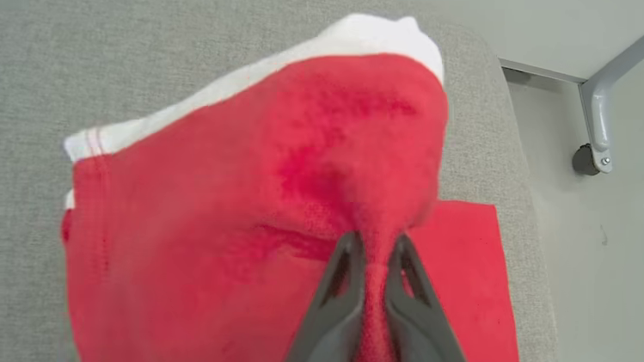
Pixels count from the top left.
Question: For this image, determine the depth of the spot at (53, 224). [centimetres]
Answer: 23.3 centimetres, roughly.

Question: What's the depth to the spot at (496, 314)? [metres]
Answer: 0.261 metres, roughly.

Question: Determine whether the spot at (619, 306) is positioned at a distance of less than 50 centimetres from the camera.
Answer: no

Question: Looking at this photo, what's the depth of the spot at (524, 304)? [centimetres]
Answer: 28.9 centimetres from the camera.

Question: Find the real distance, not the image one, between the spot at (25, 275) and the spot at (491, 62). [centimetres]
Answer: It comes to 39.6 centimetres.

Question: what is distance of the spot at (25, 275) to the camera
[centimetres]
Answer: Roughly 22.1 centimetres from the viewpoint.

